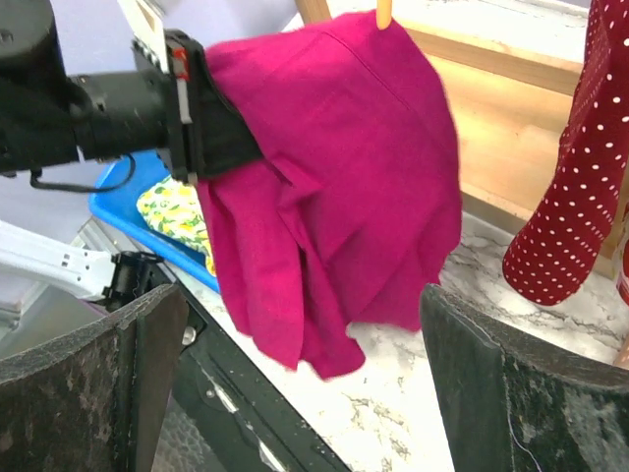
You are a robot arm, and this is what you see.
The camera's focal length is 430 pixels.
> Please report the distance between the lens and the spot at pixel (625, 39).
[A] 7.5 inches
[B] 5.1 inches
[C] 11.0 inches
[D] 16.1 inches
A
> Okay, the spot at pixel (69, 208) versus the spot at pixel (58, 405): which one's closer to the camera?
[A] the spot at pixel (58, 405)
[B] the spot at pixel (69, 208)
A
> Of the two, the spot at pixel (117, 56) and the spot at pixel (584, 248), which one is farther back?
[A] the spot at pixel (117, 56)
[B] the spot at pixel (584, 248)
A
> What distance separates the spot at pixel (128, 147) from the camera?
[A] 6.7 inches
[B] 11.5 inches
B
> Quick one: depth of the spot at pixel (250, 71)?
[A] 12.5 inches
[B] 20.3 inches
A
> For the log: distance between the spot at pixel (117, 56) and the spot at pixel (625, 39)?
[A] 54.2 inches
[B] 29.6 inches
B
> Using depth, how far is the spot at pixel (69, 208) from the spot at pixel (584, 248)?
[A] 70.2 inches
[B] 16.2 inches
[C] 146.2 inches
[D] 33.7 inches
D
